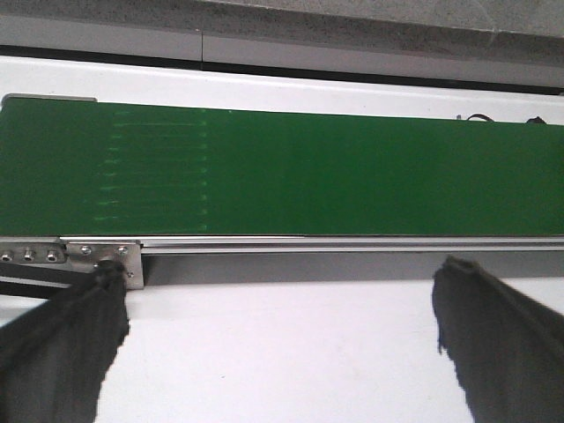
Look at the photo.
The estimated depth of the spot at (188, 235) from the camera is 0.321 m.
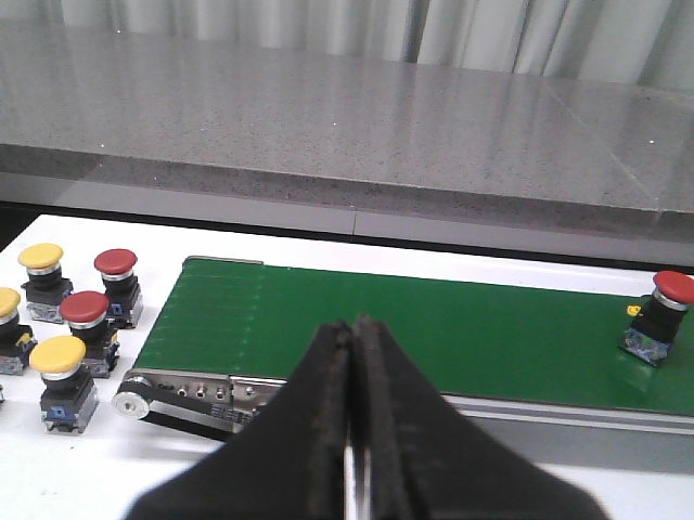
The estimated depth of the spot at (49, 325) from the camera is 0.533 m.
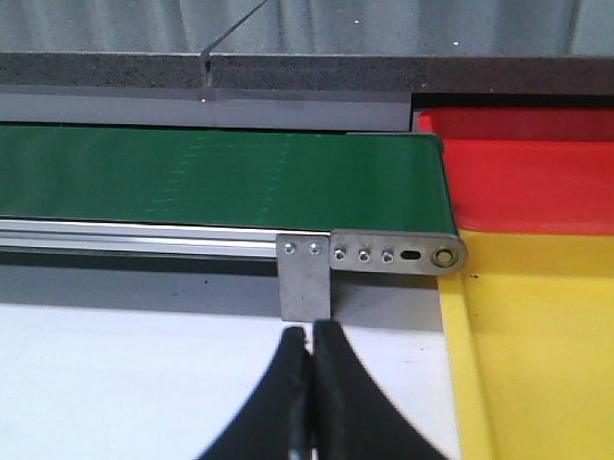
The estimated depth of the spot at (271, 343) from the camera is 0.360 m.
